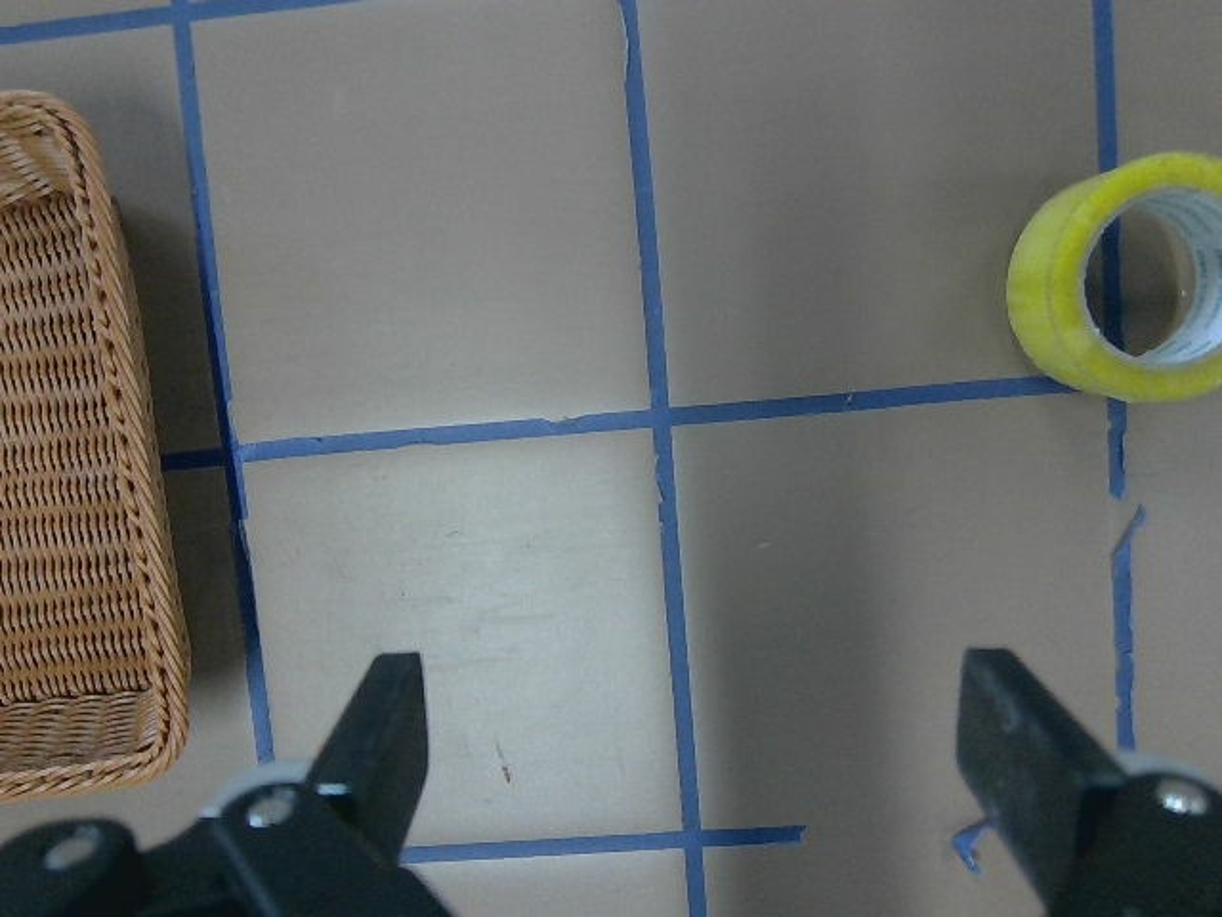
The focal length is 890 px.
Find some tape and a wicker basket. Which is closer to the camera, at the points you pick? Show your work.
Tape: pixel (1173, 186), depth ~ 40.9 cm
Wicker basket: pixel (90, 610), depth ~ 49.2 cm
Comparison: 40.9 < 49.2
Answer: tape
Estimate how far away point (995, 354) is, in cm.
46.9
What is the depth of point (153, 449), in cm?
45.8
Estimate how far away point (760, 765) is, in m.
0.495
